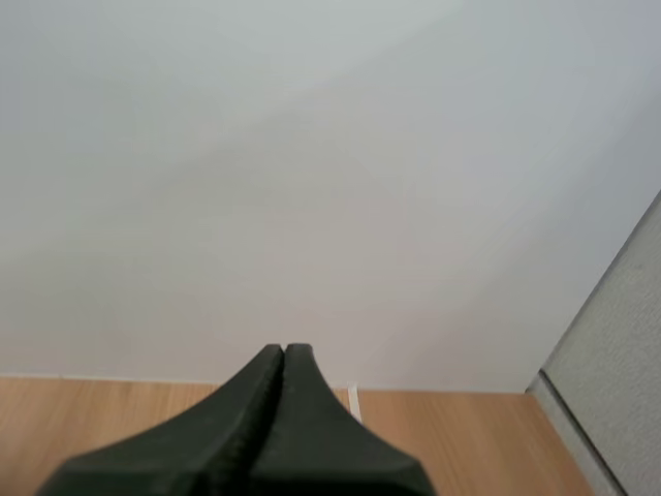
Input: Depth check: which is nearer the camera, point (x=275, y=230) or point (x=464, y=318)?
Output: point (x=275, y=230)
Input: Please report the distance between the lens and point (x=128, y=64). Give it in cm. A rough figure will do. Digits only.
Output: 29
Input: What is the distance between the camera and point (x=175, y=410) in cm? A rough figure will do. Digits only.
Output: 46
